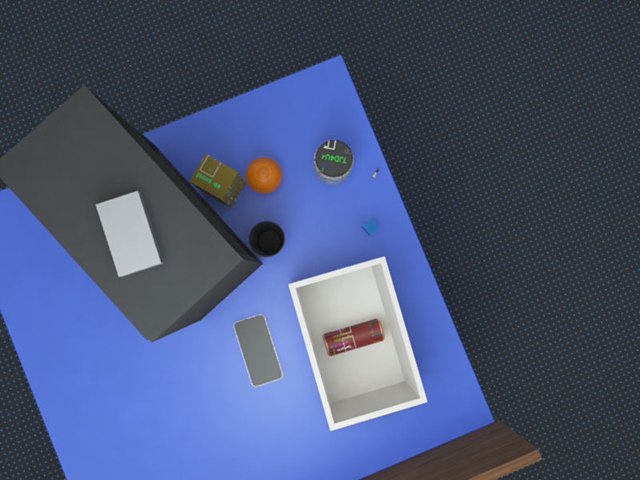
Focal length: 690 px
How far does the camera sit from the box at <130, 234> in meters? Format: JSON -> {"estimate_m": 1.06}
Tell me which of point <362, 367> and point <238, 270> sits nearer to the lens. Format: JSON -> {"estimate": "point <238, 270>"}
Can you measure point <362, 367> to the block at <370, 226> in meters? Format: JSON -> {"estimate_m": 0.32}
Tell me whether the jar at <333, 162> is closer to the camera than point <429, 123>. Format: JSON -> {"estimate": true}
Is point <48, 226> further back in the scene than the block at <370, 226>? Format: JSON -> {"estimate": false}
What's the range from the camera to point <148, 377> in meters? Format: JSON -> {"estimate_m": 1.57}
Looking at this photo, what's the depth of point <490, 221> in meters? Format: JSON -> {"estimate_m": 2.28}
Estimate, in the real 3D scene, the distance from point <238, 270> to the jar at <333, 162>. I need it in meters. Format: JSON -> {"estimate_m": 0.41}
